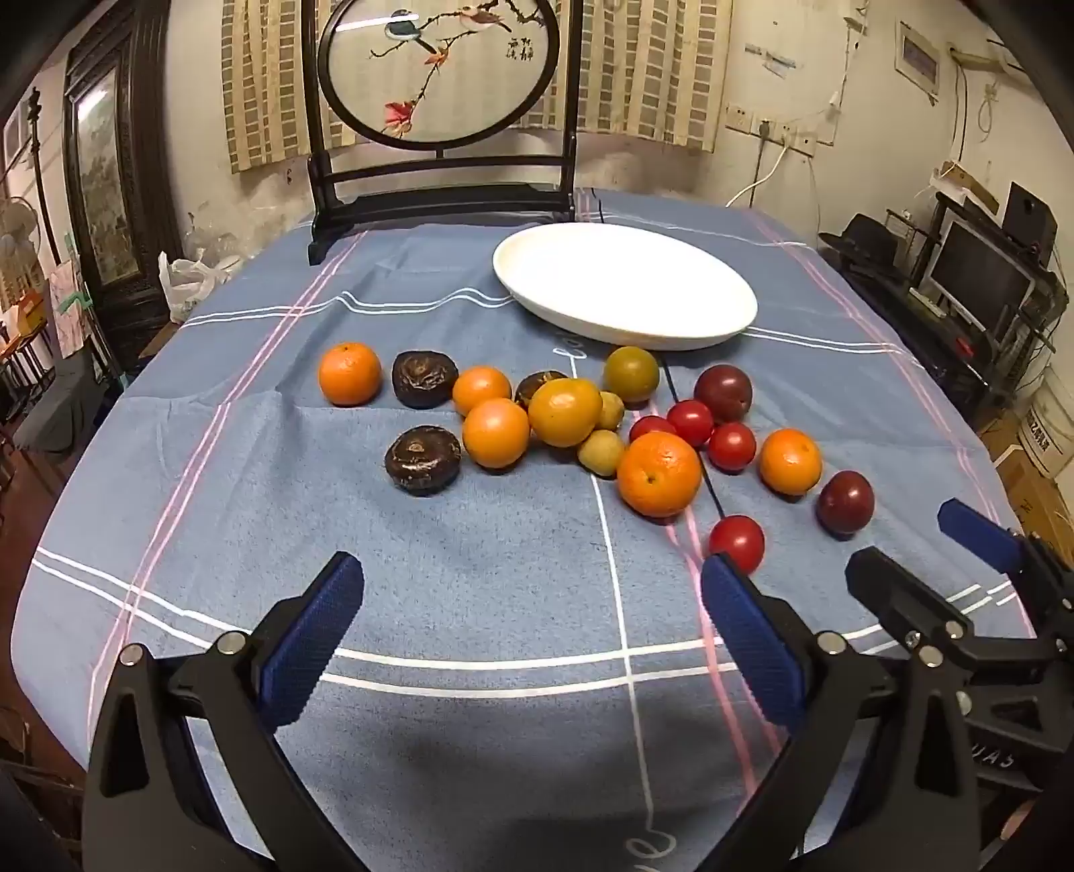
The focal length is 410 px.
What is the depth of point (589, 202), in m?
0.595
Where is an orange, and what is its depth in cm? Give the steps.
Position in the image: (658, 473)
Edges: (639, 512), (679, 437)
Size in pixels = √((679 − 639)² + (512 − 437)²) = 85 px
Real size ≈ 4.4 cm
Distance = focal length × real size ÷ size in pixels = 410 × 4.4 ÷ 85 = 21.2 cm
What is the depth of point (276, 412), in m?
0.244
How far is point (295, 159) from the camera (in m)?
0.926
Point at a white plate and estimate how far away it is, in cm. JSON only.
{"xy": [605, 283], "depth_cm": 39.0}
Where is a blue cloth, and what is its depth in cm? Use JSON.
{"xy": [482, 725], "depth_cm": 14.1}
